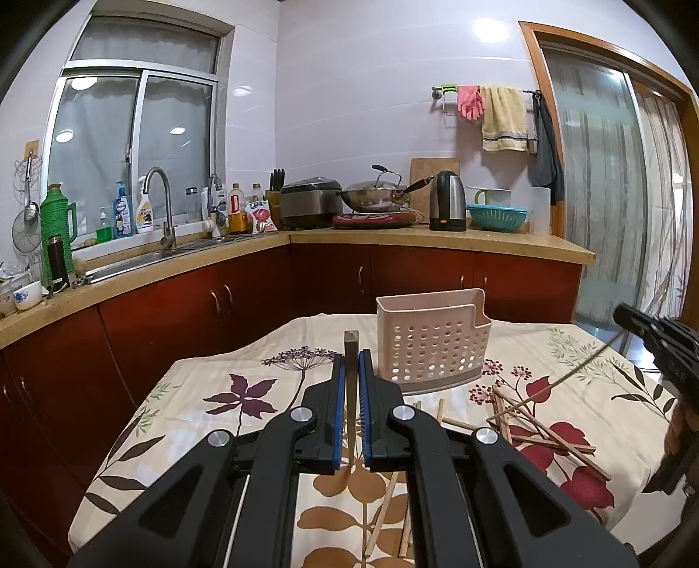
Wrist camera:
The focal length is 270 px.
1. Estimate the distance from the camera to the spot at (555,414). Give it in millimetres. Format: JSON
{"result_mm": 293}
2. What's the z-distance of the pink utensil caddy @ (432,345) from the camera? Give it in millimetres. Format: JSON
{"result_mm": 375}
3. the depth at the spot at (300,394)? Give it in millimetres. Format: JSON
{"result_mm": 409}
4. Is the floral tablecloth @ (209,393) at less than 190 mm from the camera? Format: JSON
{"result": false}
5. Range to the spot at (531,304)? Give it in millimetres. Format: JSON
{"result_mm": 725}
